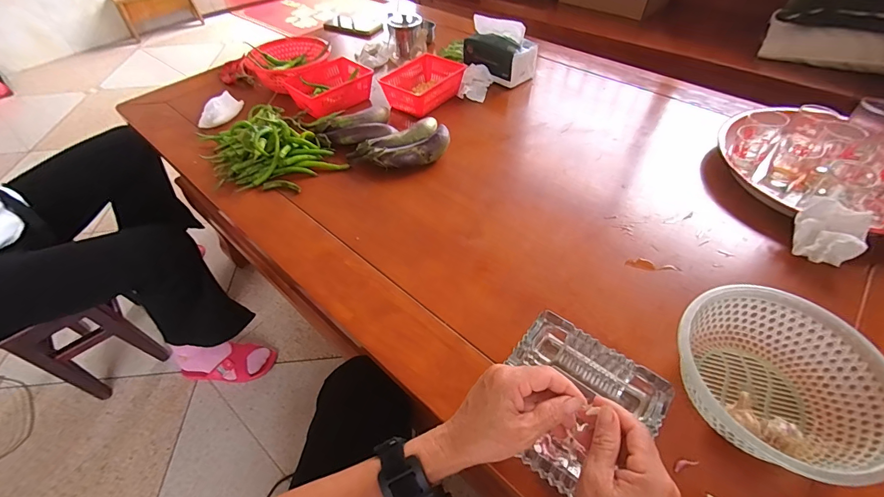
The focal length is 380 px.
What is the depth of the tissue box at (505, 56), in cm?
84.2
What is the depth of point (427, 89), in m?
0.793
